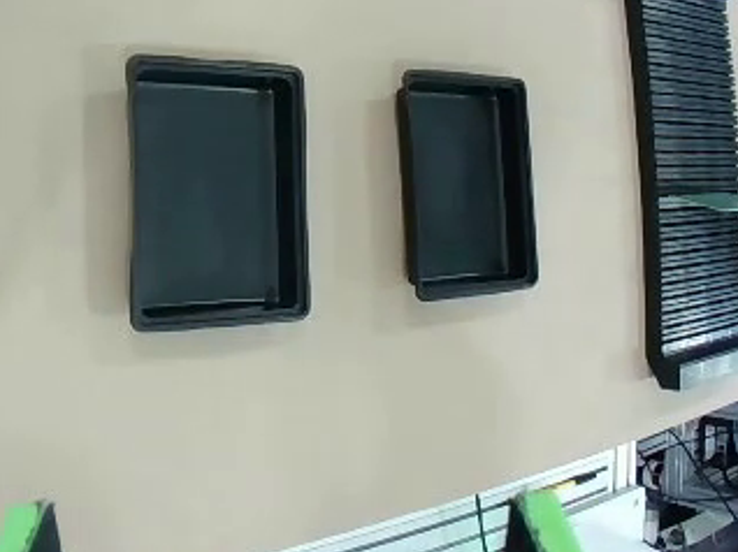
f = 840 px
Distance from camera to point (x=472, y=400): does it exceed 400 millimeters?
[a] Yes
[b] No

a

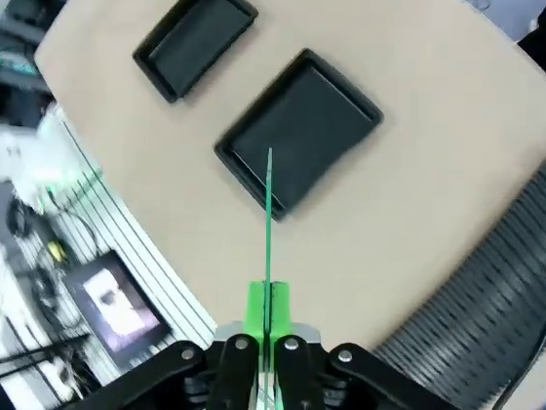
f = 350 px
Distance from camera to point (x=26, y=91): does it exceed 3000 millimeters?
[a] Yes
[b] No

b

